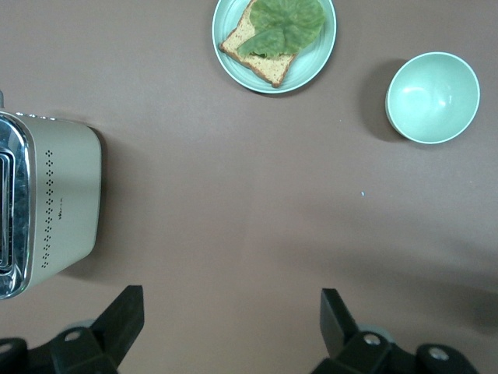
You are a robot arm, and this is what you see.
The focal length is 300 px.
**Where does the toaster near (x=46, y=203) sit laterally compared with the fingertips, in m? No need to be exact.**
0.27 m left

**Operator here: in the gripper camera, should I jog up or down to aim at the toaster near (x=46, y=203)?**
Up

